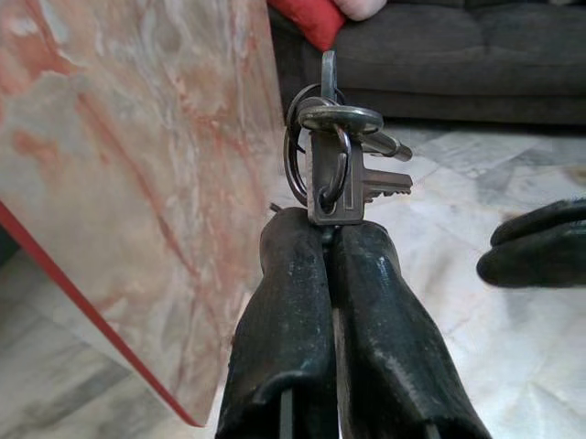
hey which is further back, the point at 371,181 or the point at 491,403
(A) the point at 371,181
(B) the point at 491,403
(B) the point at 491,403
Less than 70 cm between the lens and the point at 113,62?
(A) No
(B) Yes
(B) Yes
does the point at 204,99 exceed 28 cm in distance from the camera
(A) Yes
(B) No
(A) Yes
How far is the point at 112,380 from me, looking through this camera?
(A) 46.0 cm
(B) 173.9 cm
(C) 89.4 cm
(C) 89.4 cm
